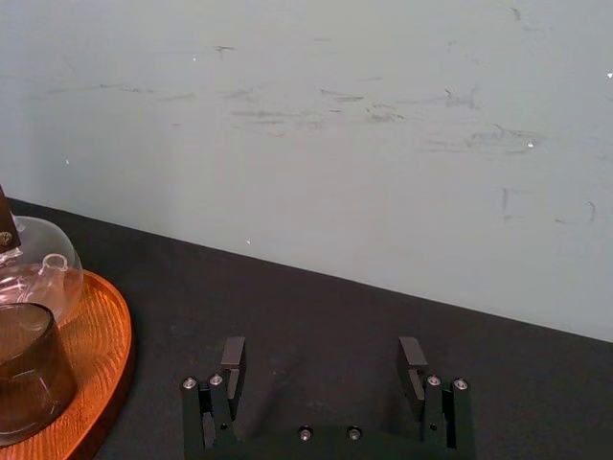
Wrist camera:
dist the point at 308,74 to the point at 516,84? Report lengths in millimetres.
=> Roughly 174 millimetres
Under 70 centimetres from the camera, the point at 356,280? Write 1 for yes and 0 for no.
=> 1
